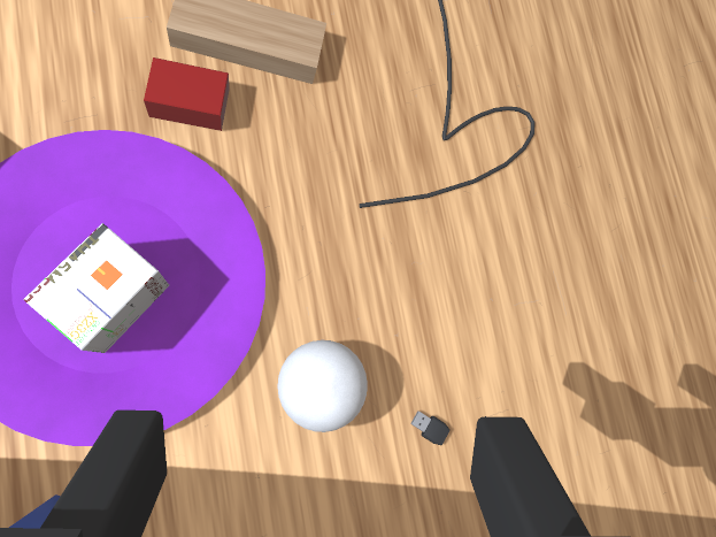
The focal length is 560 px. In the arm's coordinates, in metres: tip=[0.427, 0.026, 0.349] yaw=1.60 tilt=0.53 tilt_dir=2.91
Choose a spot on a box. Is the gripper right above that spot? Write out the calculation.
Box: pixel (98, 291)
Going straight down, the gripper lands at: (259, 390)
Error right in the image ≈ -0.110 m
Error up in the image ≈ 0.064 m
Image right, in the arm's axes = (cos(yaw), sin(yaw)) = (cos(1.60), sin(1.60)) = (-0.029, 1.000)
Image up, in the arm's axes = (-sin(yaw), cos(yaw)) = (-1.000, -0.029)
Move = error right * image right + error up * image up = -0.110 * (-0.029, 1.000) + 0.064 * (-1.000, -0.029) = (-0.061, -0.112) m
New position = tip + move = (0.427, 0.026) + (-0.061, -0.112) = (0.366, -0.086) m
Distance to move = sqrt((-0.061)^2 + (-0.112)^2) = 0.128 m
Lined up (within 0.02 m)? 0.128 >= 0.02, so no
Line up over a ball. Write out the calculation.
Ball: pixel (322, 385)
Going straight down, the gripper lands at: (259, 390)
Error right in the image ≈ 0.040 m
Error up in the image ≈ 0.005 m
Image right, in the arm's axes = (cos(yaw), sin(yaw)) = (cos(1.60), sin(1.60)) = (-0.029, 1.000)
Image up, in the arm's axes = (-sin(yaw), cos(yaw)) = (-1.000, -0.029)
Move = error right * image right + error up * image up = 0.040 * (-0.029, 1.000) + 0.005 * (-1.000, -0.029) = (-0.006, 0.040) m
New position = tip + move = (0.427, 0.026) + (-0.006, 0.040) = (0.421, 0.066) m
Distance to move = sqrt((-0.006)^2 + 0.040^2) = 0.040 m
Already lined up (within 0.02 m)? 0.040 >= 0.02, so no
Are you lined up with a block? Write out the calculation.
Block: pixel (186, 93)
Going straight down, the gripper lands at: (259, 390)
Error right in the image ≈ -0.067 m
Error up in the image ≈ 0.229 m
Image right, in the arm's axes = (cos(yaw), sin(yaw)) = (cos(1.60), sin(1.60)) = (-0.029, 1.000)
Image up, in the arm's axes = (-sin(yaw), cos(yaw)) = (-1.000, -0.029)
Move = error right * image right + error up * image up = -0.067 * (-0.029, 1.000) + 0.229 * (-1.000, -0.029) = (-0.227, -0.074) m
New position = tip + move = (0.427, 0.026) + (-0.227, -0.074) = (0.200, -0.048) m
Distance to move = sqrt((-0.227)^2 + (-0.074)^2) = 0.239 m
Lined up (within 0.02 m)? 0.239 >= 0.02, so no
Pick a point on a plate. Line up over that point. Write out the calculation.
Plate: pixel (41, 231)
Going straight down, the gripper lands at: (259, 390)
Error right in the image ≈ -0.171 m
Error up in the image ≈ 0.117 m
Image right, in the arm's axes = (cos(yaw), sin(yaw)) = (cos(1.60), sin(1.60)) = (-0.029, 1.000)
Image up, in the arm's axes = (-sin(yaw), cos(yaw)) = (-1.000, -0.029)
Move = error right * image right + error up * image up = -0.171 * (-0.029, 1.000) + 0.117 * (-1.000, -0.029) = (-0.112, -0.174) m
New position = tip + move = (0.427, 0.026) + (-0.112, -0.174) = (0.315, -0.148) m
Distance to move = sqrt((-0.112)^2 + (-0.174)^2) = 0.207 m
Already lined up (within 0.02 m)? 0.207 >= 0.02, so no
